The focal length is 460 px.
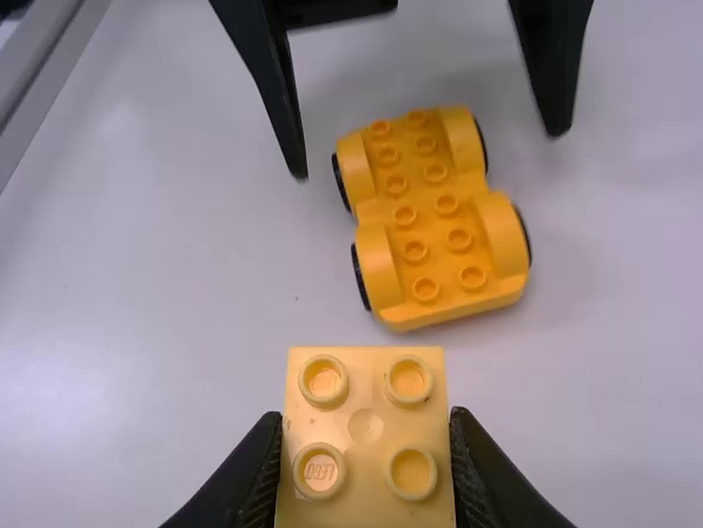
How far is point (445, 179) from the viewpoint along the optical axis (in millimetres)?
177

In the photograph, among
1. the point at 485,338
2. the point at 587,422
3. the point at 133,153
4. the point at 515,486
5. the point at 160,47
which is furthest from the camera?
the point at 160,47

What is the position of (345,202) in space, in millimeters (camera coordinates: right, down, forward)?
(-2, -26, 193)

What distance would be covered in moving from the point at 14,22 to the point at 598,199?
15.17 inches

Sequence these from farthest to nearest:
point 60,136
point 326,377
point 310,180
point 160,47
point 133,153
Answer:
point 160,47 > point 60,136 > point 133,153 > point 310,180 > point 326,377

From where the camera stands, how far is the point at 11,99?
0.964ft

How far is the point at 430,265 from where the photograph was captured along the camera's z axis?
6.40 inches

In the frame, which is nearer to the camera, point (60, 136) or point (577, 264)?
point (577, 264)

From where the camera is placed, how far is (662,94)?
20.3cm

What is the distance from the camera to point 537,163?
20.0 centimetres

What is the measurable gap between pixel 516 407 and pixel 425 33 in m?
0.210

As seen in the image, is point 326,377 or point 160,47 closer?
point 326,377

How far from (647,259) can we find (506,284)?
0.196 feet

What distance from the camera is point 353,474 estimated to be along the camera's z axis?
0.083 metres

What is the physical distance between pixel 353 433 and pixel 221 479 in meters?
0.028

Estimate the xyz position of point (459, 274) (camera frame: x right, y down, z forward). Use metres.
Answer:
(0.036, 0.003, 0.154)

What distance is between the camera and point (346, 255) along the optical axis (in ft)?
0.648

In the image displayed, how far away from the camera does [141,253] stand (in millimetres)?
225

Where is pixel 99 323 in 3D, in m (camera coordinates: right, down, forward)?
(-0.114, 0.027, 0.210)

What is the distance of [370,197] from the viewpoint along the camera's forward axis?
183mm

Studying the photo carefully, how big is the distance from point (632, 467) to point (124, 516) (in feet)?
0.560

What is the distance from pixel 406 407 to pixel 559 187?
142 millimetres

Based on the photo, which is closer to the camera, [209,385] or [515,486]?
[515,486]
